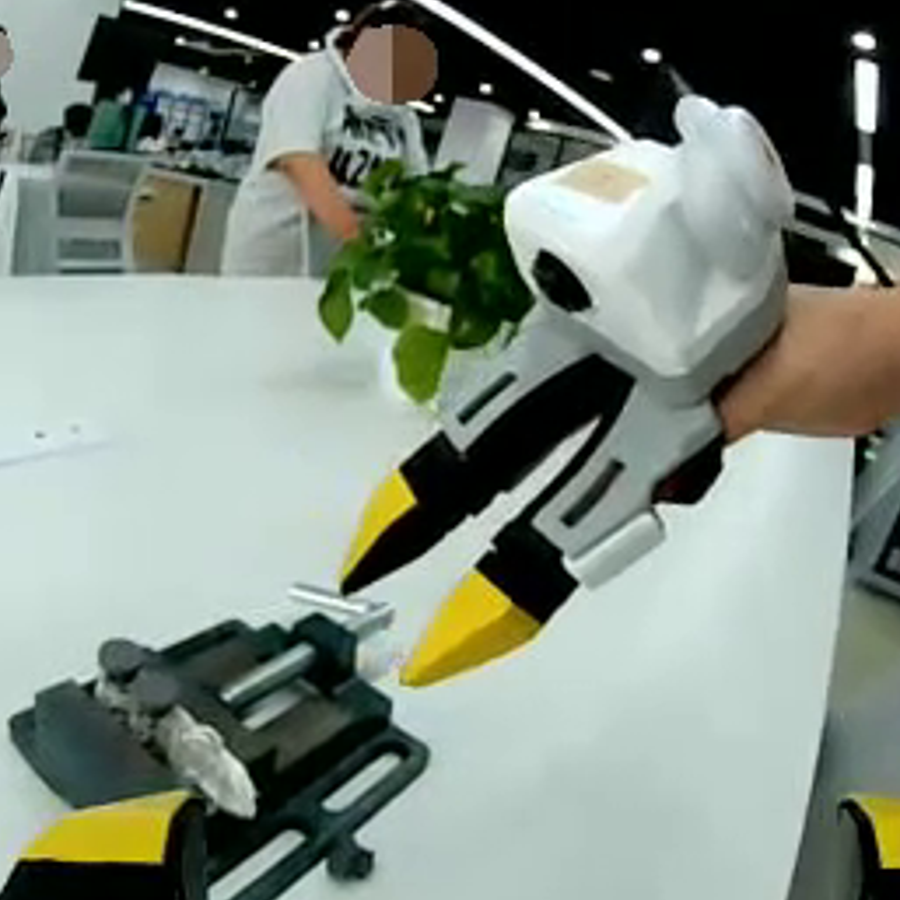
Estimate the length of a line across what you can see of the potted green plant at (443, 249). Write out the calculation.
Real size ≈ 19.8 cm
Edges: (382, 325), (493, 189)
Apparent size = √((493 - 382)² + (325 - 189)²) = 176 px
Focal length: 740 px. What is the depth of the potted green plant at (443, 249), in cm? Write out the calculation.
Depth = focal length × real size / apparent size = 740 × 19.8 / 176 = 83.2 cm
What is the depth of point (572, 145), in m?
5.065
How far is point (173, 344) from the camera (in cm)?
84.0
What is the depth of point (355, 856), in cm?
26.0
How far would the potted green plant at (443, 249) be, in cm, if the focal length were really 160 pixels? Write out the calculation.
Depth = focal length × real size / apparent size = 160 × 19.8 / 176 = 18.0 cm
